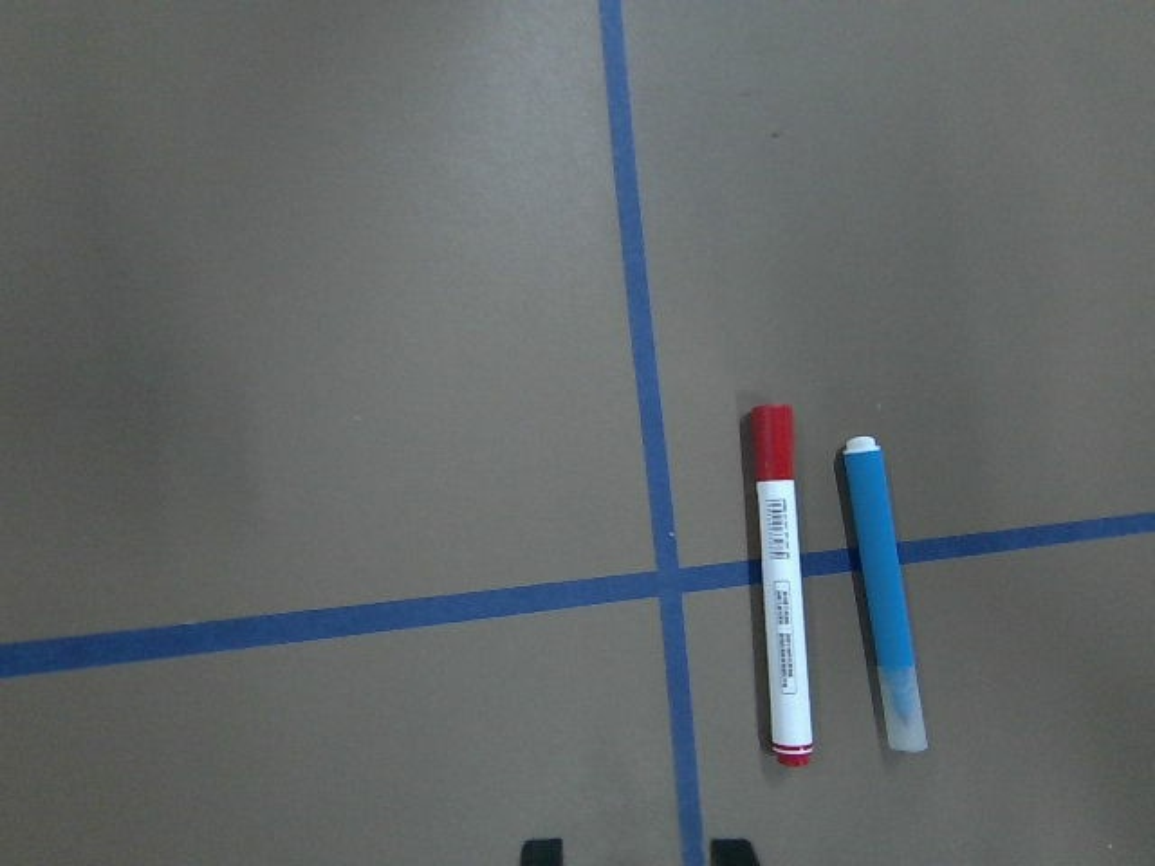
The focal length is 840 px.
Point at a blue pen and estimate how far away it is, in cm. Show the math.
Location: (863, 455)
Opposite edges: (860, 438), (910, 752)
Size in pixels = √((910 − 860)² + (752 − 438)²) = 318 px
True size ≈ 13.2 cm
Depth = focal length × true size ÷ size in pixels = 840 × 13.2 ÷ 318 = 34.9 cm
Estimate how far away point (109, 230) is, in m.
0.266
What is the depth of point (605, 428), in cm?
32.1
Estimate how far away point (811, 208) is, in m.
0.365
